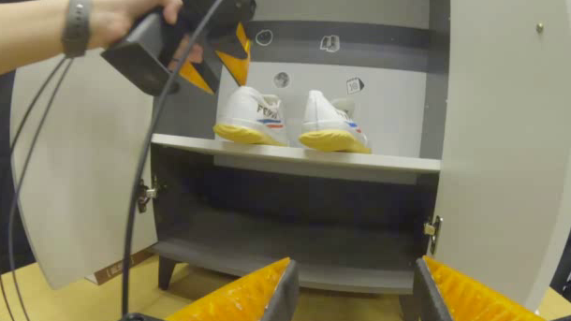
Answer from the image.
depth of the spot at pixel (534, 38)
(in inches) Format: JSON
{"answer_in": 5.7}
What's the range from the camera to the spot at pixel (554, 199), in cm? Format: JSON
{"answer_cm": 12.4}
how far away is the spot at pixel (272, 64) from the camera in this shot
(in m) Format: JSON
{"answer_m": 0.703}
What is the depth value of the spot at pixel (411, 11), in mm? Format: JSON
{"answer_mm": 595}
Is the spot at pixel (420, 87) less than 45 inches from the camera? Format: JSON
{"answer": true}
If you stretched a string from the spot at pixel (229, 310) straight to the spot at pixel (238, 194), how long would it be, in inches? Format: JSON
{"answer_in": 24.5}
